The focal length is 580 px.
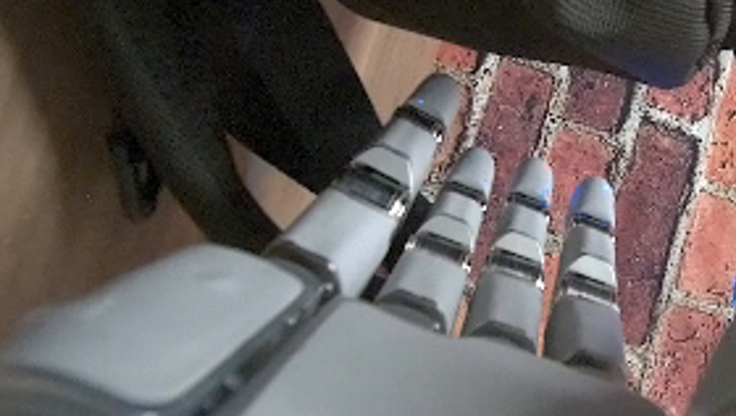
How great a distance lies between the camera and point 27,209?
165 mm

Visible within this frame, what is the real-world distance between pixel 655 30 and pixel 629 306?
409mm

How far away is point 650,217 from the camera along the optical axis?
47.3cm

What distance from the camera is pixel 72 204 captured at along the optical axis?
0.177 m

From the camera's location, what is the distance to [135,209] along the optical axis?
0.578 feet

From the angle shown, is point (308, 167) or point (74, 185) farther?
point (308, 167)

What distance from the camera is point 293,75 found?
0.634 feet

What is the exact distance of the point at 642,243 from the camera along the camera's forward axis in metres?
0.476

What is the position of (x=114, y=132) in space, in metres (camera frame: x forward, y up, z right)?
(0.165, 0.017, -0.056)

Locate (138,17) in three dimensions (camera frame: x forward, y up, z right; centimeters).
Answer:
(14.1, 3.7, -4.4)

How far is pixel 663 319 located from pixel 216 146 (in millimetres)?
439

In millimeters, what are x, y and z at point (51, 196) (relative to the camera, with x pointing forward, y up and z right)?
(171, 3, -71)

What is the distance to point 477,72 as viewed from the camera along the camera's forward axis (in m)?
0.510

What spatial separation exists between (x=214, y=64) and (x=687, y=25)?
12.5 cm

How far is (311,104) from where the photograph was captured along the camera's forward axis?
0.652 ft

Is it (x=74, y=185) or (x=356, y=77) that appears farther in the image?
(x=356, y=77)

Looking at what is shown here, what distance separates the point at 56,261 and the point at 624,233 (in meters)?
0.423

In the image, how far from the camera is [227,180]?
0.554ft

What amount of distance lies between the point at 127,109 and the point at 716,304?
1.578 feet

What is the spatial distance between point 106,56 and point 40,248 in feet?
0.178
